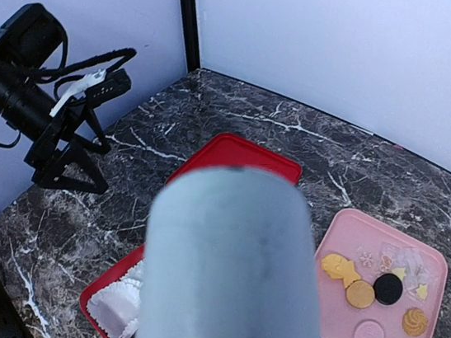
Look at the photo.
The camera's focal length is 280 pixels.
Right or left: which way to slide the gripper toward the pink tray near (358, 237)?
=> From what I can see, right.
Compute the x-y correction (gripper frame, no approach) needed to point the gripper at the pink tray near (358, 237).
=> Shift 0.207 meters right and 0.188 meters down.
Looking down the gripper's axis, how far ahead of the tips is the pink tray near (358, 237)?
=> The pink tray near (358, 237): 0.250 meters.
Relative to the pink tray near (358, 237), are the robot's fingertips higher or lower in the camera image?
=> The robot's fingertips are lower in the camera image.
